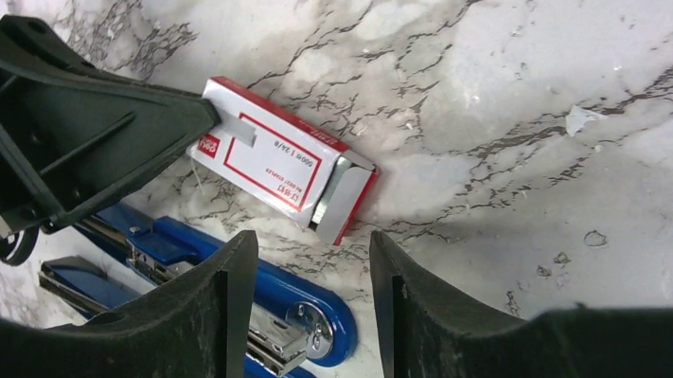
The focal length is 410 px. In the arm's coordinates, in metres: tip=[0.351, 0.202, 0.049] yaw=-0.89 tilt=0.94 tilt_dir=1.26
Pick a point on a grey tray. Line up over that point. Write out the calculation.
Grey tray: at (330, 195)
Going straight down, the gripper lands at: (366, 224)
Error right in the picture: about -0.009 m
Error up in the picture: about 0.013 m
Picture right, in the arm's axes = (cos(yaw), sin(yaw)) = (cos(-0.89), sin(-0.89)) = (0.629, -0.777)
Picture up, in the arm's axes = (-sin(yaw), cos(yaw)) = (0.777, 0.629)
Move = error right * picture right + error up * picture up = -0.009 * (0.629, -0.777) + 0.013 * (0.777, 0.629) = (0.004, 0.015) m
Goal = tip + move = (0.351, 0.202) + (0.004, 0.015) = (0.355, 0.217) m
Distance to move = sqrt(0.004^2 + 0.015^2) = 0.016 m
Already lined up (within 0.02 m)? 0.016 < 0.02, so yes
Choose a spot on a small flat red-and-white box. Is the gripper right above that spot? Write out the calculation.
Small flat red-and-white box: at (272, 157)
Going straight down, the gripper lands at: (366, 224)
Error right in the picture: about -0.035 m
Error up in the picture: about 0.028 m
Picture right, in the arm's axes = (cos(yaw), sin(yaw)) = (cos(-0.89), sin(-0.89)) = (0.629, -0.777)
Picture up, in the arm's axes = (-sin(yaw), cos(yaw)) = (0.777, 0.629)
Move = error right * picture right + error up * picture up = -0.035 * (0.629, -0.777) + 0.028 * (0.777, 0.629) = (0.000, 0.045) m
Goal = tip + move = (0.351, 0.202) + (0.000, 0.045) = (0.351, 0.247) m
Distance to move = sqrt(0.000^2 + 0.045^2) = 0.045 m
Lined up (within 0.02 m)? 0.045 >= 0.02, so no
